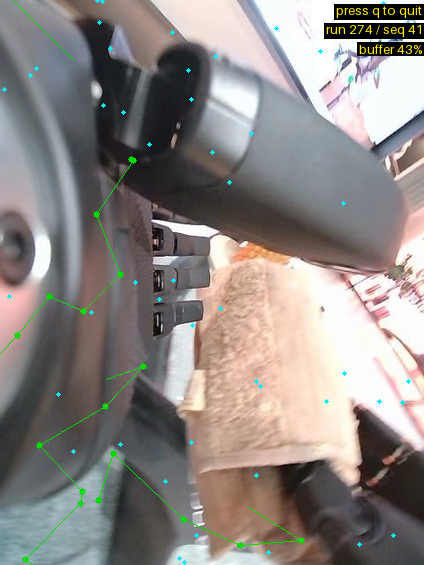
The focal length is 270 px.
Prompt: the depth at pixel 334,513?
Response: Looks like 13.5 cm.

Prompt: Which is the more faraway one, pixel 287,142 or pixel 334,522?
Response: Pixel 334,522, it's more distant.

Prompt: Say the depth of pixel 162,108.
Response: That's 5.3 cm.

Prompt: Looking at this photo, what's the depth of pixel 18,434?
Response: Maybe 4.2 cm.

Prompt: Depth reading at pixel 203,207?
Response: That's 6.4 cm.

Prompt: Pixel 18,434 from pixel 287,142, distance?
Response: Around 7.3 cm, point to point.

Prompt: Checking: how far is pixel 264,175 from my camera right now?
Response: Somewhere near 5.9 cm.

